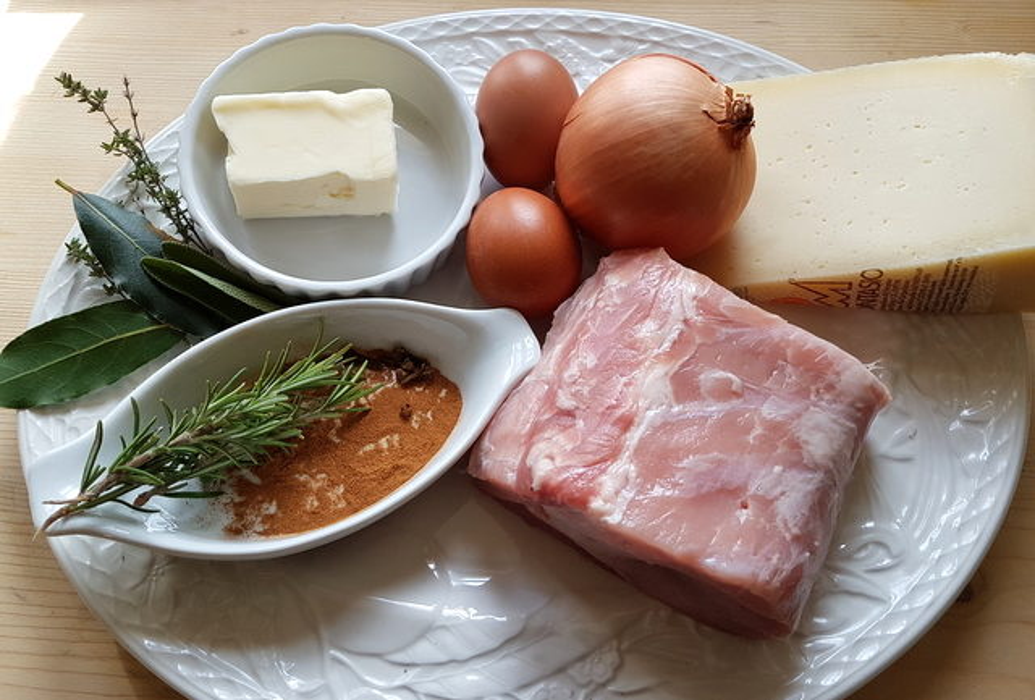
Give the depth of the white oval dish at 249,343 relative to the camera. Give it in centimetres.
roughly 53.1 cm
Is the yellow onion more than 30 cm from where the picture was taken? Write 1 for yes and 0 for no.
1
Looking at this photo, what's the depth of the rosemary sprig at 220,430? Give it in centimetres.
roughly 49.3 cm
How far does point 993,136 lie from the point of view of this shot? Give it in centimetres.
roughly 56.9 cm
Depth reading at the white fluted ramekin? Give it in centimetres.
roughly 58.0 cm
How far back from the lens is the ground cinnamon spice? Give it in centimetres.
roughly 52.1 cm
